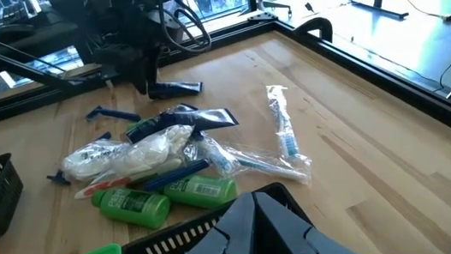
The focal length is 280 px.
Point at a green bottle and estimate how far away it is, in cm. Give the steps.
Location: (138, 207)
Opposite edges: (127, 221), (133, 190)
Span in pixels = √((133 − 127)² + (221 − 190)²) = 32 px
Actual span ≈ 3.5 cm
Distance from the camera = focal length × actual span ÷ span in pixels = 280 × 3.5 ÷ 32 = 30.6 cm
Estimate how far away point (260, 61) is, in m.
0.568
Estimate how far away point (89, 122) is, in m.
0.510
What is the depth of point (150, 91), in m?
0.523
